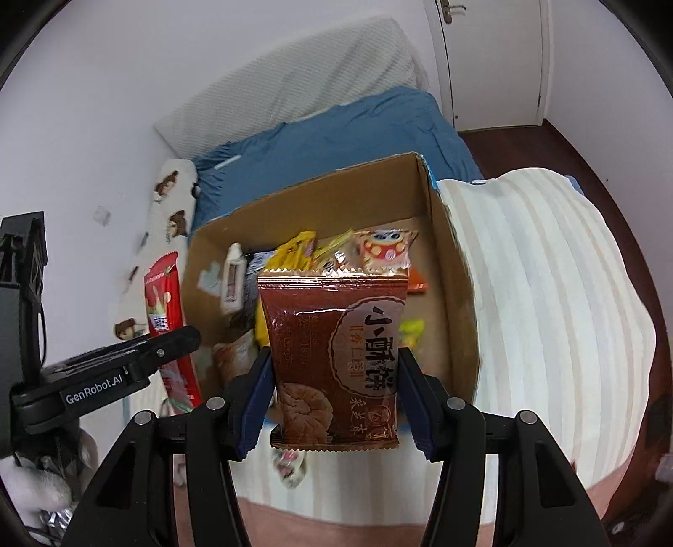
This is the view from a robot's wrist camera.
Operator: I want to know how far the brown pastry packet located at (334,361) is from the camera. Give it in inches.
Robot: 4.2
Operator: the striped blanket located at (547,295) further than 6.1 inches from cam
Robot: yep
Operator: Give me the range from the camera to point (385,330). Give it in inches.
Robot: 4.1
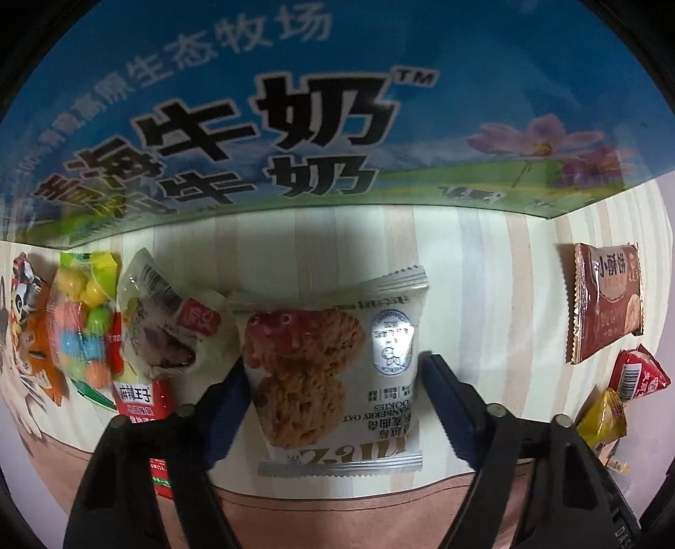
Operator: I want to know how far point (249,487) is from the camera. Give it in inches.
Robot: 4.0
Operator: the red spicy-strip pack located at (141,401) further than 9 inches from cam
Robot: nope
Operator: Give me the range from the camera to the cranberry oat cookie packet located at (338,368). Give it in inches.
Robot: 3.6
